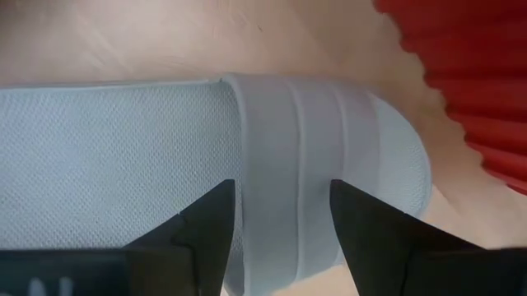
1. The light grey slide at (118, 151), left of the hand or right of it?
left
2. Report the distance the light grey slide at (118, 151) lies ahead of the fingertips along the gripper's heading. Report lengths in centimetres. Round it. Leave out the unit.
3
